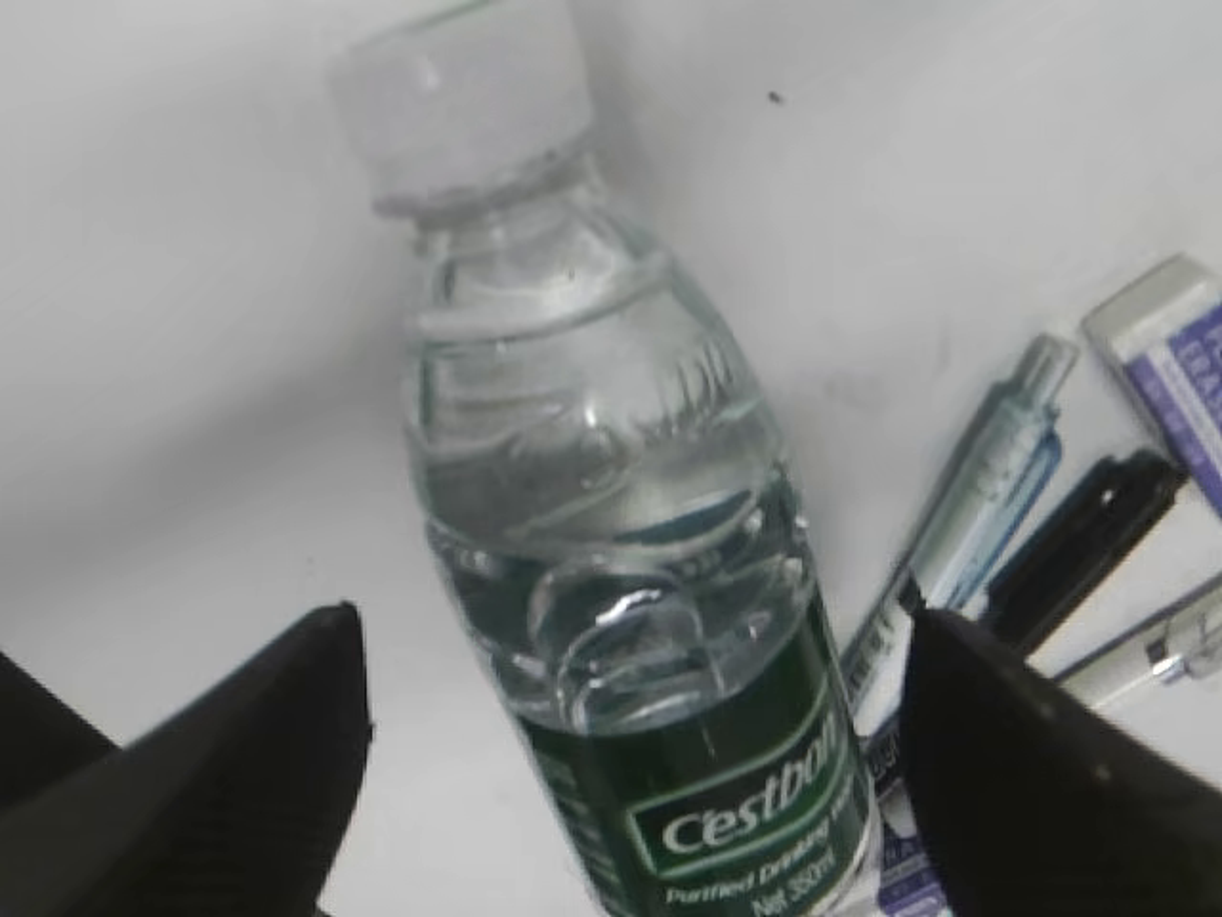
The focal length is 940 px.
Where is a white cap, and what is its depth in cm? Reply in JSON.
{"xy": [464, 94], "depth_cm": 14.8}
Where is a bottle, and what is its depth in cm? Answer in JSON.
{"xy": [617, 526], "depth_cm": 12.8}
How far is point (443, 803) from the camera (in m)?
0.23
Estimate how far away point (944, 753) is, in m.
0.11
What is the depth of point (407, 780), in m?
0.23
